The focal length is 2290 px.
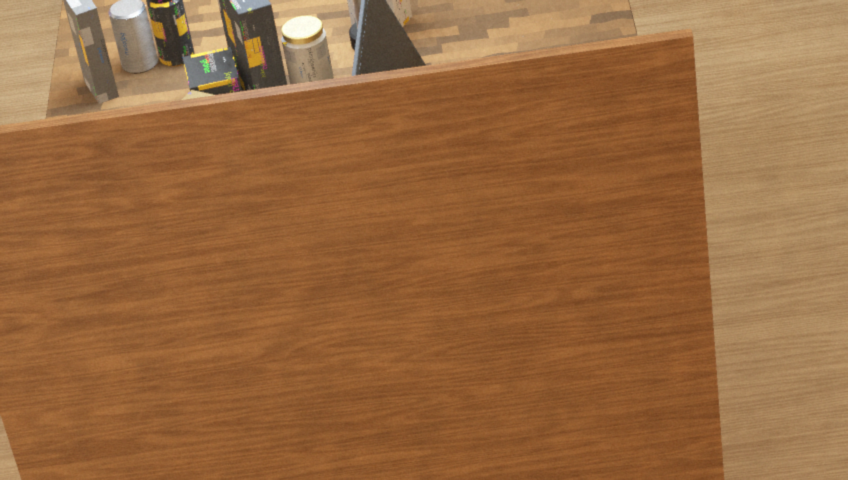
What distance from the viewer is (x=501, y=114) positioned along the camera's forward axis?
314.0cm

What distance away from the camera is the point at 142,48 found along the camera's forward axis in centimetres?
406.9

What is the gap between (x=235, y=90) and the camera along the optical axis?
391.4 centimetres

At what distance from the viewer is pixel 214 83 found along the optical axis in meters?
3.898

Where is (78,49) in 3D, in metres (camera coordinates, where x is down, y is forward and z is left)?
(-0.336, 4.033, 0.609)

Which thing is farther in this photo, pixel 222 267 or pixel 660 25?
pixel 660 25

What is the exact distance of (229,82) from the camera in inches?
153.64

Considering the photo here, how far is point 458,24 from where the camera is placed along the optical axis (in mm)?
4092

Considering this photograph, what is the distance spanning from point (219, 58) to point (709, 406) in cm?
108.2

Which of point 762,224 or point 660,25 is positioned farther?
point 660,25

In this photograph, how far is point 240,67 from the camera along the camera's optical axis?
3.971m

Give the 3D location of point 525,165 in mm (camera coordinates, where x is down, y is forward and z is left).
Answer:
(-104, 3193, -142)

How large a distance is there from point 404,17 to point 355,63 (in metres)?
0.493

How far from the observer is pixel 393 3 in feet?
13.316

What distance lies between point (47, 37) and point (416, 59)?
1897 mm

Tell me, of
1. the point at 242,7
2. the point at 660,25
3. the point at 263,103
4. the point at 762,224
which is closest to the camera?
the point at 263,103

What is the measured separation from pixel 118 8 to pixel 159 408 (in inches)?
36.38

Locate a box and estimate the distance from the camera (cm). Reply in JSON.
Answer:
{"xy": [91, 49], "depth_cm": 397.3}
